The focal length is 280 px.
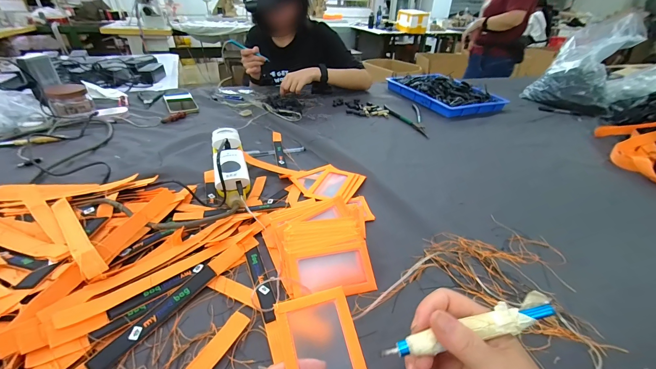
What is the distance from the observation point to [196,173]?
54.5 centimetres

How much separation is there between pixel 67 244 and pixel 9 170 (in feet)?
1.170

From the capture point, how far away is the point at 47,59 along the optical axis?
73.7 centimetres

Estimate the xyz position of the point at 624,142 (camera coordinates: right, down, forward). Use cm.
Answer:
(79.4, -11.3, 74.9)

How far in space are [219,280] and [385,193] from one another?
307 millimetres

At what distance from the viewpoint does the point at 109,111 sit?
29.06 inches

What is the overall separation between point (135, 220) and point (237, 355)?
0.225 metres

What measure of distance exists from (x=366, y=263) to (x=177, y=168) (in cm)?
42.3

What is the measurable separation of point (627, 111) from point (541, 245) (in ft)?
2.857

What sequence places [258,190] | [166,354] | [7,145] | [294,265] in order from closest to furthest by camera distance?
1. [166,354]
2. [294,265]
3. [258,190]
4. [7,145]

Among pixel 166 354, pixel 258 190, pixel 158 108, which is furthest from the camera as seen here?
pixel 158 108

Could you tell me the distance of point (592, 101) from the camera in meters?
0.937

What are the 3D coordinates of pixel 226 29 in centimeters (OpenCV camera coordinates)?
(-89.2, -135.9, 245.2)

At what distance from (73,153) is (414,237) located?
0.712 m

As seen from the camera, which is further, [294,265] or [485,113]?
[485,113]

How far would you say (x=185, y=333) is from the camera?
11.80 inches

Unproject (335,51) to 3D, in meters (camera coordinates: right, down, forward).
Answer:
(0.028, -0.479, 1.012)

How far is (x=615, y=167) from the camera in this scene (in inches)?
26.06

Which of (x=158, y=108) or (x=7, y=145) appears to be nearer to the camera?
(x=7, y=145)

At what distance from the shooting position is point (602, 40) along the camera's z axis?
3.369 ft

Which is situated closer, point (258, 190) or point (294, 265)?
point (294, 265)

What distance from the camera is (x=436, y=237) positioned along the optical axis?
430mm

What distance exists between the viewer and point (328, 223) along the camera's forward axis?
0.400m
